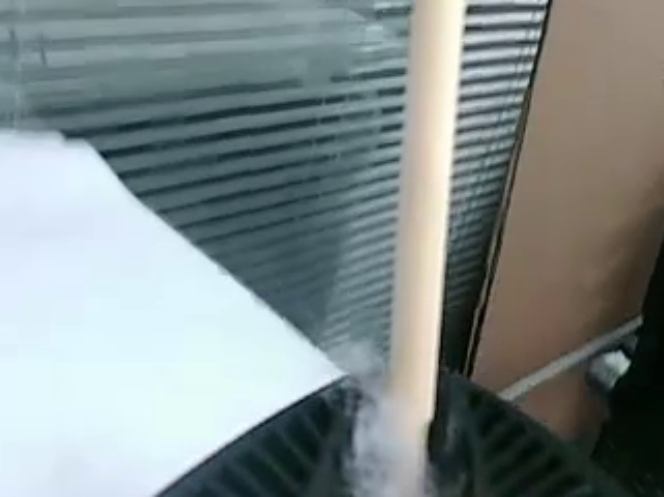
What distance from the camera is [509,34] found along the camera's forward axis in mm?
1073

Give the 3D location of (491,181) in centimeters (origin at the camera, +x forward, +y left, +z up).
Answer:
(117.1, -20.2, 8.6)

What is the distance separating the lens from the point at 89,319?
1.768 feet

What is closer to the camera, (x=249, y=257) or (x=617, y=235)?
(x=249, y=257)

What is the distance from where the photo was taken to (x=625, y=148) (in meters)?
1.259

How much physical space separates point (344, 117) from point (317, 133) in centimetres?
3.6

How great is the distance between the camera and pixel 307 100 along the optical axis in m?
0.917

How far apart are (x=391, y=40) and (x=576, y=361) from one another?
64.9 centimetres

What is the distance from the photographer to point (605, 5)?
109.8 centimetres

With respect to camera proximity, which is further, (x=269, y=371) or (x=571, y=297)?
(x=571, y=297)

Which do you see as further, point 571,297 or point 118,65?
point 571,297

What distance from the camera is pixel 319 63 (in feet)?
2.965

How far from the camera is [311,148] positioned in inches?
37.48

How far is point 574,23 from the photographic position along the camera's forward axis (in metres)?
1.069

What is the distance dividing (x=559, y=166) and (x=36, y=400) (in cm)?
81.8

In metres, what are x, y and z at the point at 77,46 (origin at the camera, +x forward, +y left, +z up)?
(0.722, 0.188, 0.151)

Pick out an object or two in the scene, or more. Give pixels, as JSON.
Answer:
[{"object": "chopstick", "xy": [429, 160]}]

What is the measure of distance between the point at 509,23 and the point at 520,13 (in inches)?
0.68
